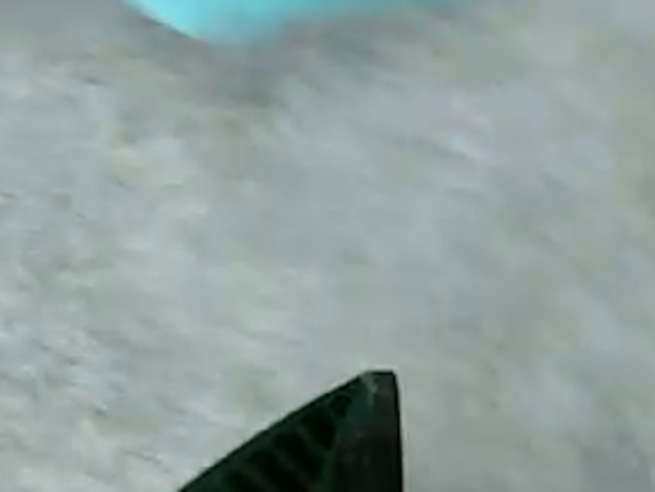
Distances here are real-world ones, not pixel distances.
dist the point at <515, 380> to the point at <502, 247>	1.3 inches
measured depth of the point at <515, 380>	8.9 inches
depth order the point at <584, 21> vs the point at <472, 447> - farther	The point at <472, 447>
distance from camera to the point at <387, 226>	8.3 inches
distance from the point at <226, 346> to the point at <584, 21>	4.0 inches
the point at <502, 247> distance to camera	8.3 inches
the point at <274, 302> observed depth	8.7 inches
